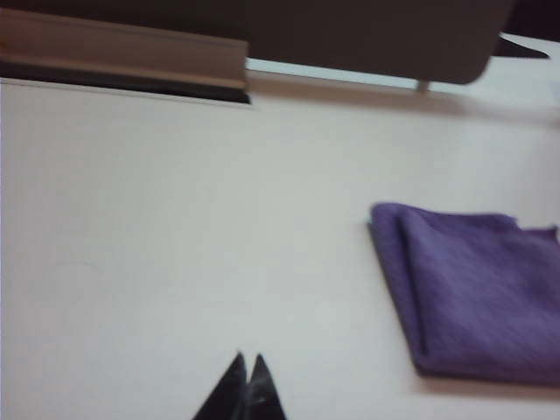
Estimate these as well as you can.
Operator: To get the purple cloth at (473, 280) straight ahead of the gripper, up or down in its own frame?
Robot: down
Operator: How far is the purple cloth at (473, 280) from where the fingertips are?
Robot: 255 millimeters
